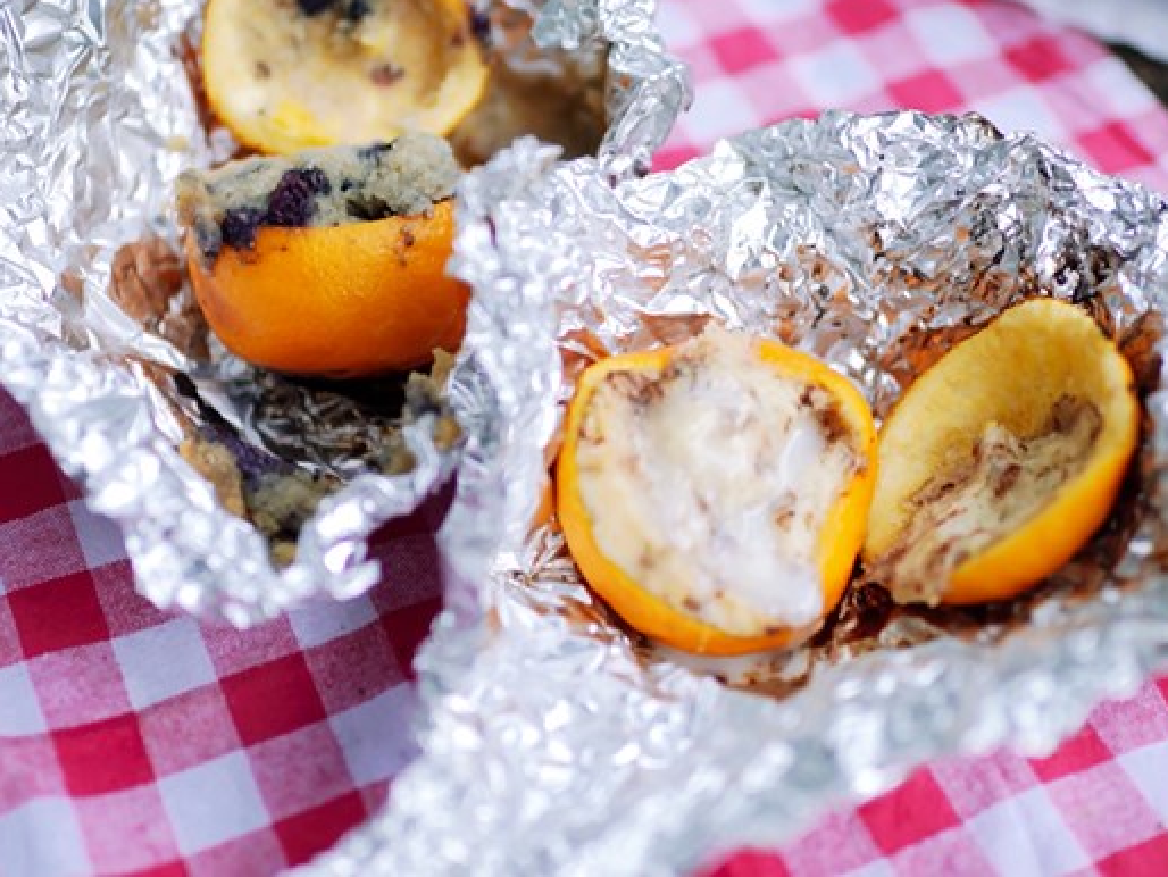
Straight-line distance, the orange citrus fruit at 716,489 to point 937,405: 7 cm.
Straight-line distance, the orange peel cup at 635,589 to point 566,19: 20 cm.
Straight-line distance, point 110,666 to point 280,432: 8 cm.
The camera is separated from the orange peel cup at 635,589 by 58 cm.
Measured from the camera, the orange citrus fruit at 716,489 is 59 cm away.
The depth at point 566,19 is 71 cm.
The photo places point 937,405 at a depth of 62 cm.
